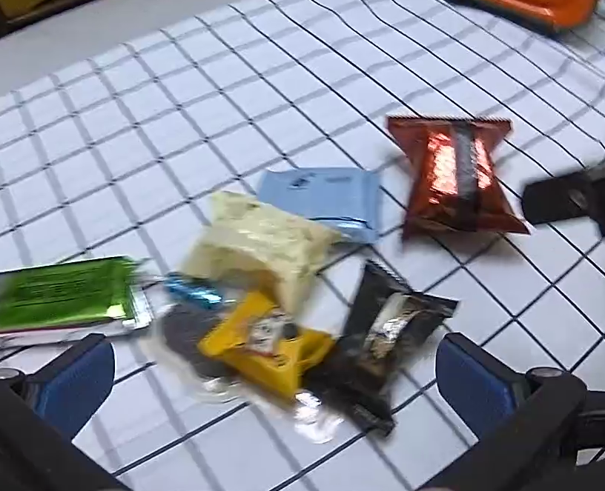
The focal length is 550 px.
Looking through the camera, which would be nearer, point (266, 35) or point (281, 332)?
point (281, 332)

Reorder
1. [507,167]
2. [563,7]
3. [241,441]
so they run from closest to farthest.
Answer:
[241,441] < [507,167] < [563,7]

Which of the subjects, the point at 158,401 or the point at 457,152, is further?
the point at 457,152

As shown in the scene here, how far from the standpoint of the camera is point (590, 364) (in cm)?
29.2

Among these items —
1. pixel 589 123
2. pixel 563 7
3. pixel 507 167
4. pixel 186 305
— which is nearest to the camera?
pixel 186 305

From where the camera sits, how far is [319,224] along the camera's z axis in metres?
0.313

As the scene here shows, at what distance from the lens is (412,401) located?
281 millimetres

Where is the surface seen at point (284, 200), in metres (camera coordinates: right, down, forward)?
(-0.011, -0.028, 0.348)

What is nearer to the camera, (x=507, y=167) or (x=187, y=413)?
(x=187, y=413)

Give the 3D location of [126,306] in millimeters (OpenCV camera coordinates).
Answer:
(-96, 34, 294)

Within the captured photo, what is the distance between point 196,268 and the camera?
30.0 centimetres

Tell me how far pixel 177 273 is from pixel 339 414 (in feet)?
0.380

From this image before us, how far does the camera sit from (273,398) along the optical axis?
282mm

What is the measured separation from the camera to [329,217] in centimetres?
33.1

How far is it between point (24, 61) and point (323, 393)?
1.398 ft

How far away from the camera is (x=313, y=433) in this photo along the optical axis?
271 millimetres

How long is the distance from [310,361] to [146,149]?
210 millimetres

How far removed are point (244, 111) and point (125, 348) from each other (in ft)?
0.696

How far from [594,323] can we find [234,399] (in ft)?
0.721

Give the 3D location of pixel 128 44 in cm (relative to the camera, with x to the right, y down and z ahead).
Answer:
(-16.4, -18.9, 48.3)

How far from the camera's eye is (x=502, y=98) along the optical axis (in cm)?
44.2

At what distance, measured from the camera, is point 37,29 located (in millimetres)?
510

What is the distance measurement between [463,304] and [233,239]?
13.9 cm
